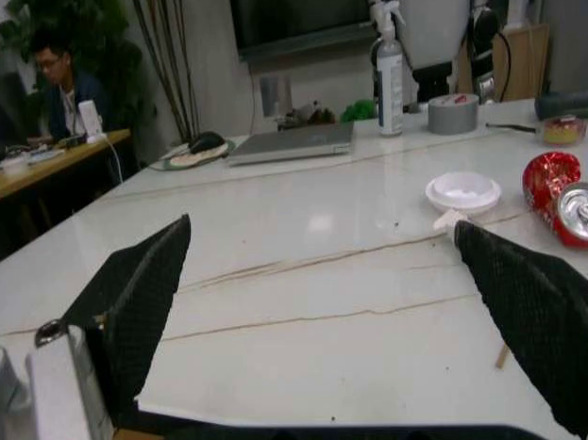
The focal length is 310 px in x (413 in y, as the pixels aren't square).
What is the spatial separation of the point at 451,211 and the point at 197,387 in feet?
1.10

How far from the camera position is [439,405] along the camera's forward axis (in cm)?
22.7

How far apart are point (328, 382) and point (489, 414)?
11.8 centimetres

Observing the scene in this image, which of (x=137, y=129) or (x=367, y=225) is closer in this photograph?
(x=367, y=225)

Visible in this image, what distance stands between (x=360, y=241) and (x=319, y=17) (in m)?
2.17

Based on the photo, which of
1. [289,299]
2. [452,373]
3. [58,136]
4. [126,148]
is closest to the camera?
[452,373]

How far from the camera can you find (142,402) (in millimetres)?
269

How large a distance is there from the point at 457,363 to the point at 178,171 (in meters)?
0.74

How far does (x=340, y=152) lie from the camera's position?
2.272ft

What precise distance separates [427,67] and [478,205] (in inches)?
24.23

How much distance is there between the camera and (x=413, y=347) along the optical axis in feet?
0.89

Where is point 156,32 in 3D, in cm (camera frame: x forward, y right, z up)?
(232.7, -106.6, 108.9)

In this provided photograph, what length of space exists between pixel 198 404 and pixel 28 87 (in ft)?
11.07

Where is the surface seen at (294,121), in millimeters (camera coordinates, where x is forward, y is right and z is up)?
(2285, 6, 556)

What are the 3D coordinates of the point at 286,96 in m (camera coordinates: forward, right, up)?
(2.026, -0.051, 0.616)

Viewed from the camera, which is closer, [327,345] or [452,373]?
[452,373]

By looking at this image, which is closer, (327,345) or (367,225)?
(327,345)

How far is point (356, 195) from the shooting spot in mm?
523

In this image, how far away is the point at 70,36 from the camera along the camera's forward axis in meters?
2.29

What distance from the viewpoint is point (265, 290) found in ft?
1.20

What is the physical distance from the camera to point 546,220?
1.157 ft

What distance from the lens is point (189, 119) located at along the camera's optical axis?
2.71m

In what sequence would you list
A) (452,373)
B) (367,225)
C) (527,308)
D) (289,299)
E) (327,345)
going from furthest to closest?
(367,225) > (289,299) > (327,345) > (452,373) > (527,308)
